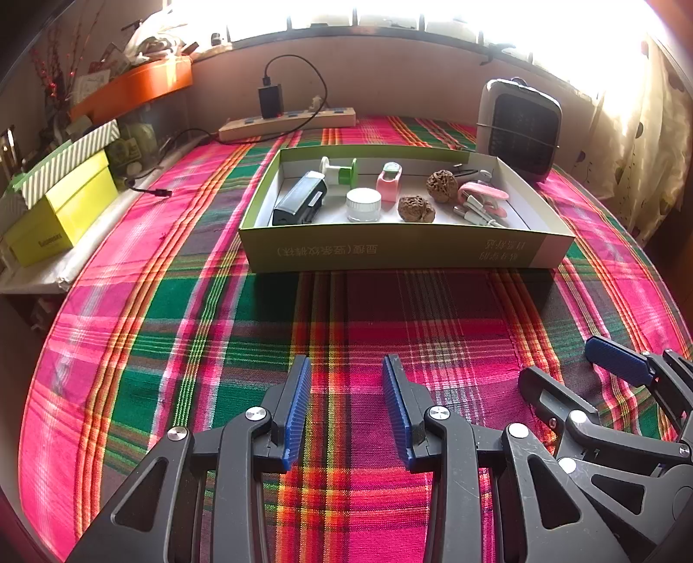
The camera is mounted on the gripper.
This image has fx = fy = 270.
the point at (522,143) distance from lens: 24.5 cm
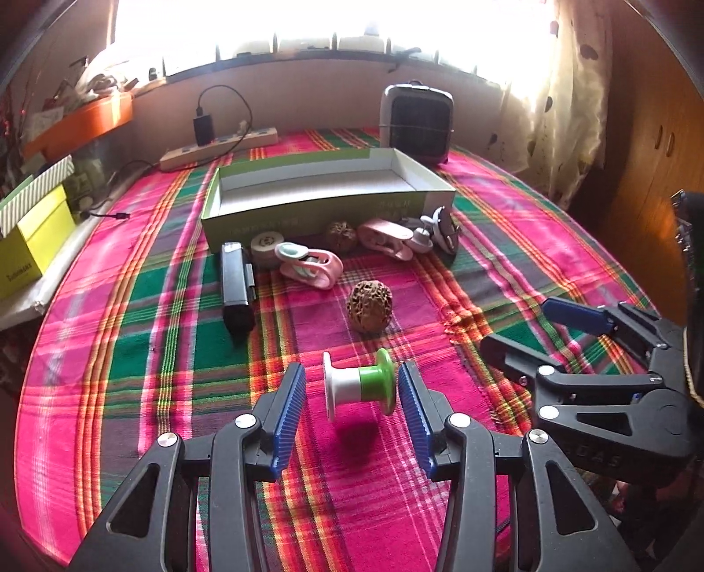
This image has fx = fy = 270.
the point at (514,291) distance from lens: 20.0 cm
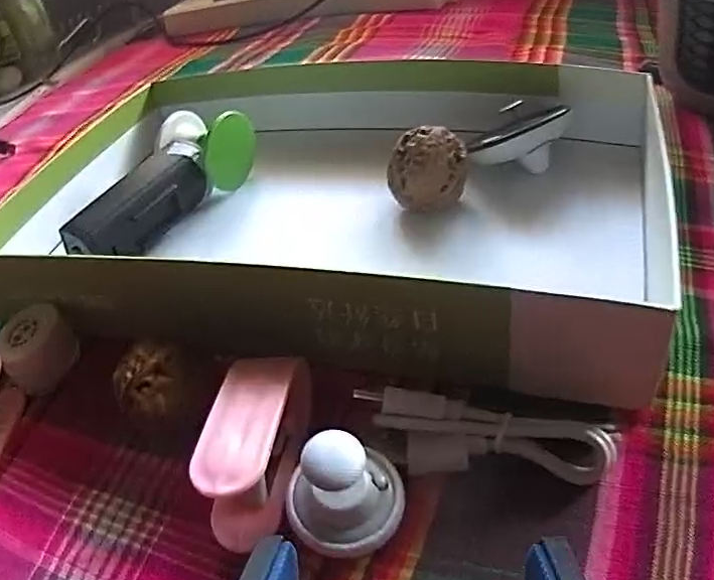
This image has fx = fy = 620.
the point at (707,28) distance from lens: 23.1 cm
